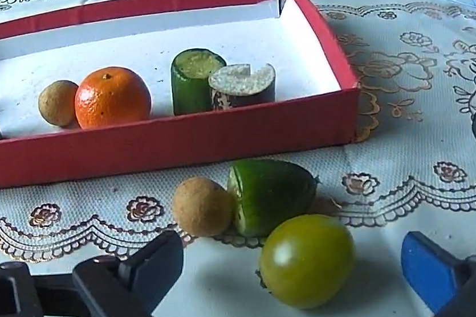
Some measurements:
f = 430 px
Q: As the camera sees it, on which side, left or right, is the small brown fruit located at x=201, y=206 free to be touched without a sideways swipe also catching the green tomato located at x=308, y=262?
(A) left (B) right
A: A
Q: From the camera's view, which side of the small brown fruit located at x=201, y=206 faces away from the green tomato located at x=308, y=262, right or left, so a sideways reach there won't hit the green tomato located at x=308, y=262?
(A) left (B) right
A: A
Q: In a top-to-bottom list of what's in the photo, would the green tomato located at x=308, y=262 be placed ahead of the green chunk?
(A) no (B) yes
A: A
